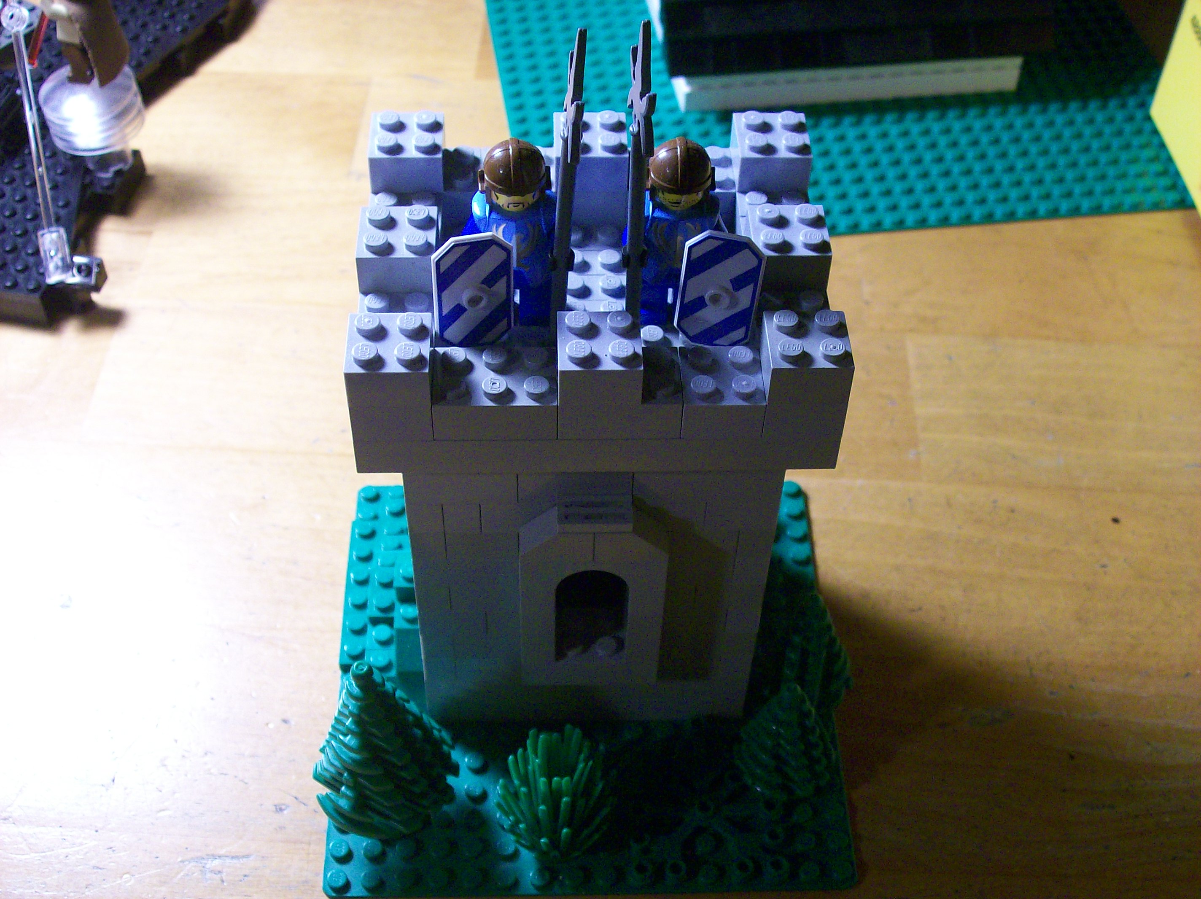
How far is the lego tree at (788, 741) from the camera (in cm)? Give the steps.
Opposite edges: (785, 683), (785, 800)
Real span ≈ 2.8 cm
Span in the image = 800 − 683 = 117 px
Focal length ≈ 1560 px
Distance from the camera = focal length × real span / span in the image = 1560 × 2.8 / 117 = 37.3 cm
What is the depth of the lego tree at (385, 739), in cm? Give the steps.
Opposite edges: (342, 693), (453, 797)
Real span ≈ 3.5 cm
Span in the image = √((453 − 342)² + (797 − 693)²) = 152 px
Distance from the camera = focal length × real span / span in the image = 1560 × 3.5 / 152 = 35.9 cm
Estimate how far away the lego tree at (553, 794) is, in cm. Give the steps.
Opposite edges: (553, 732), (553, 864)
Real span ≈ 3.1 cm
Span in the image = 864 − 732 = 132 px
Distance from the camera = focal length × real span / span in the image = 1560 × 3.1 / 132 = 36.6 cm
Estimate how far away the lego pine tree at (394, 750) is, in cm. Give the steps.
Opposite edges: (342, 695), (453, 798)
Real span ≈ 3.5 cm
Span in the image = √((453 − 342)² + (798 − 695)²) = 151 px
Distance from the camera = focal length × real span / span in the image = 1560 × 3.5 / 151 = 36.2 cm
